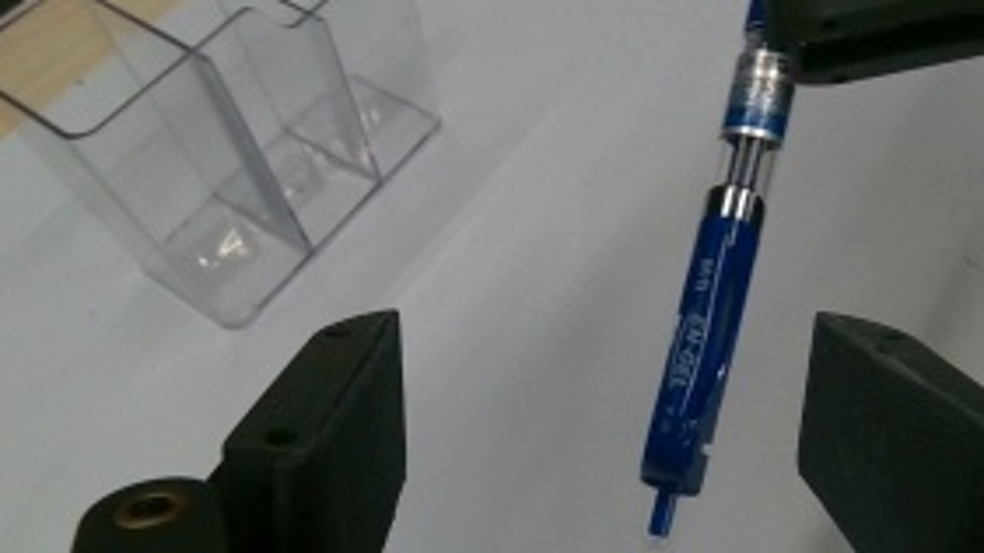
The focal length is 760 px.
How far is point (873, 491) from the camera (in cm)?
9.4
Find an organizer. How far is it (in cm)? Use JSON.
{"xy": [225, 103], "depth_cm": 22.5}
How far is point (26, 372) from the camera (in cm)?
28.1
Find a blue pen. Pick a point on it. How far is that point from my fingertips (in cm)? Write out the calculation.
Where the fingertips would meet: pixel (625, 374), depth ≈ 11.2 cm
Blue pen: pixel (754, 124), depth ≈ 13.7 cm
Forward = object depth − fingertip depth = 13.7 − 11.2 = 2.5 cm
Right of the fingertips ≈ 2.6 cm
Down from the fingertips ≈ -4.5 cm
Total distance = √(forward² + right² + down²) = √(2.5² + 2.6² + (-4.5)²) = 5.8 cm
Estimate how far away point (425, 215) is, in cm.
30.7
